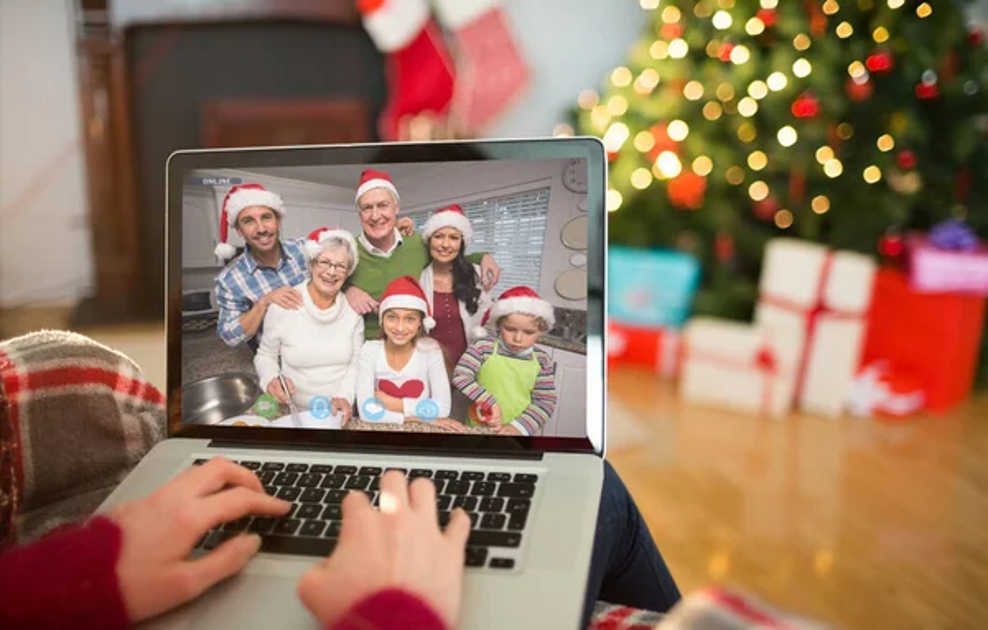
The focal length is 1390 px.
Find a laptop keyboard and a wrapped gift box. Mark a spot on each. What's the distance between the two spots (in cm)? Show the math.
Laptop keyboard: pixel (335, 482), depth ≈ 120.0 cm
Wrapped gift box: pixel (815, 318), depth ≈ 283.9 cm
Gap in the image plane ≈ 80.7 cm
Depth gap = 283.9 - 120.0 = 163.9 cm
Distance = √(gap in the image plane² + depth gap²) = √(80.7² + 163.9²) = 182.7 cm
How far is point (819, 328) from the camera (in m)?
2.829
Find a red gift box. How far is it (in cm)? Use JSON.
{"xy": [926, 338], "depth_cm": 285.8}
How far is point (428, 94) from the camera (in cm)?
352.7
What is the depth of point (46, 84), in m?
3.413
